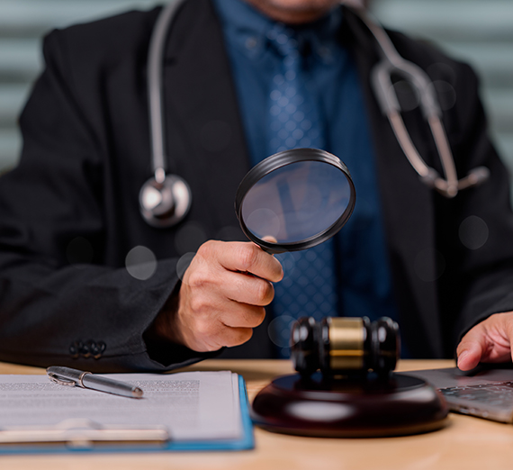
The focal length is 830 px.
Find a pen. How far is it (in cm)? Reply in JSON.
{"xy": [92, 382], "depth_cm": 63.5}
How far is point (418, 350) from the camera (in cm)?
99.5
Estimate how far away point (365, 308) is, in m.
1.032
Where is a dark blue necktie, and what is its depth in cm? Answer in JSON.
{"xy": [294, 134], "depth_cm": 100.5}
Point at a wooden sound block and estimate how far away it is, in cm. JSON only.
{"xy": [348, 406], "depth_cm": 56.3}
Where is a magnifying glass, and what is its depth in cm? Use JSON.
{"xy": [294, 200], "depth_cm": 64.7}
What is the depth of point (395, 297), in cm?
100.3
